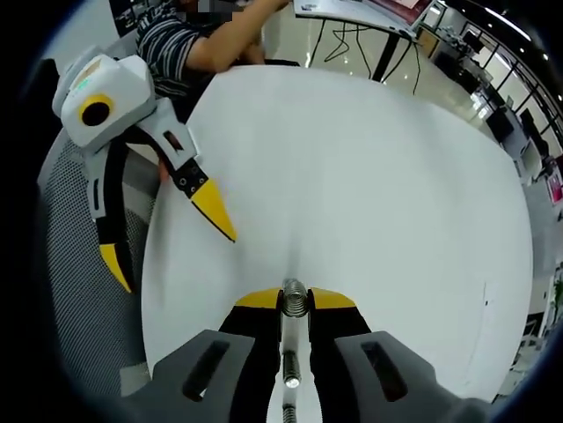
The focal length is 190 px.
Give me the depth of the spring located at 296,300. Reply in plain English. The camera sees the spring located at 296,300 at a depth of 10.5cm.
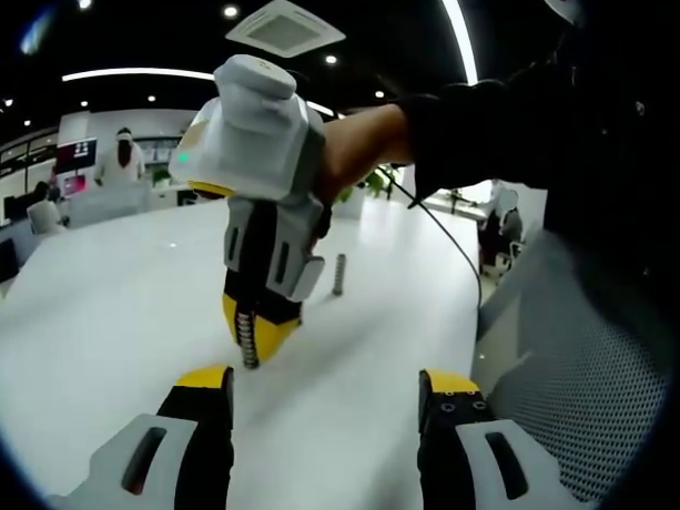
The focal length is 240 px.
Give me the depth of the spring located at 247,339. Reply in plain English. The camera sees the spring located at 247,339 at a depth of 16.9cm.
